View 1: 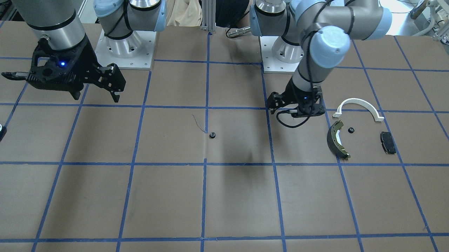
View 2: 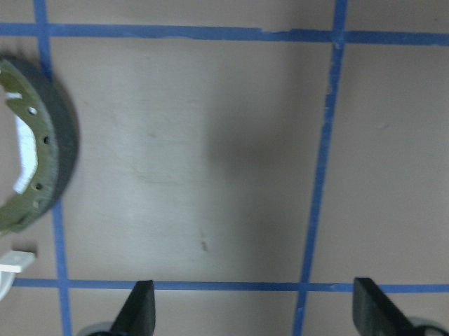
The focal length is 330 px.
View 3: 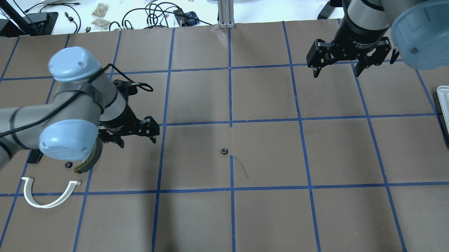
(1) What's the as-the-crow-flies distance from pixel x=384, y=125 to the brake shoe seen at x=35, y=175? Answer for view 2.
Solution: 30.7 centimetres
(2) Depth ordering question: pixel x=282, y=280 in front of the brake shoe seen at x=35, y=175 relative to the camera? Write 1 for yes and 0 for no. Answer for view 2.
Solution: 0
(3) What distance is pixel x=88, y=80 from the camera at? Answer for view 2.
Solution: 27.4 centimetres
